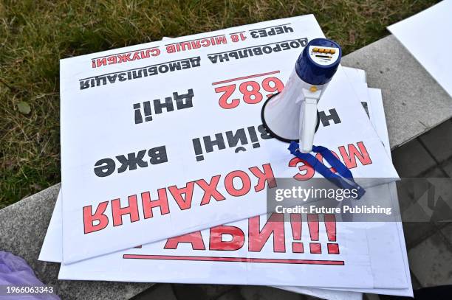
Q: Does the protest placard at (x=217, y=264) sit beyond the 2 meters mark from the camera?
A: no
Q: How far is the point at (x=50, y=57) from where the picture was taken?
A: about 1.369 meters
Q: How far is the megaphone at (x=302, y=94) from where the picture was taken?
A: about 0.995 meters
Q: What's the camera depth reading for the point at (x=278, y=68)?
A: about 1.301 meters
Q: Given the megaphone handle at (x=307, y=124) and the point at (x=342, y=112), return the one closer to the camera.
A: the megaphone handle at (x=307, y=124)
Q: the depth at the white poster board at (x=185, y=133)?
A: about 1.210 meters
Q: How much is the distance from the megaphone at (x=302, y=94) to the white poster board at (x=185, y=133)?
A: about 0.345 meters
